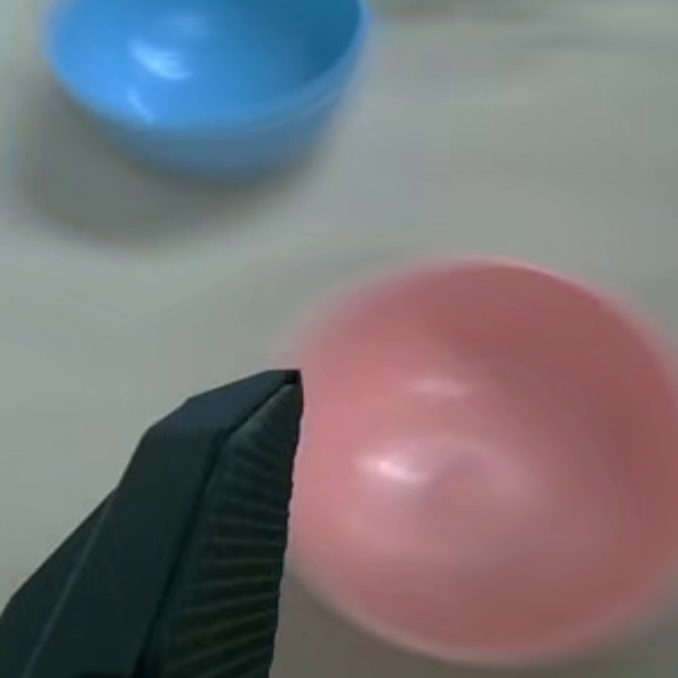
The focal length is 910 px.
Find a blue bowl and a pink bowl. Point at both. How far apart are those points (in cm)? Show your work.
Blue bowl: pixel (212, 44), depth ≈ 41.1 cm
Pink bowl: pixel (499, 497), depth ≈ 30.4 cm
Gap across the image ≈ 22.3 cm
Depth gap = 41.1 − 30.4 = 10.7 cm
Straight-line distance = √(gap across the image² + depth gap²) = √(22.3² + 10.7²) = 24.7 cm
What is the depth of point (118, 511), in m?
0.070
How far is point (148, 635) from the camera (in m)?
0.060
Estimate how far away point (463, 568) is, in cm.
28.3
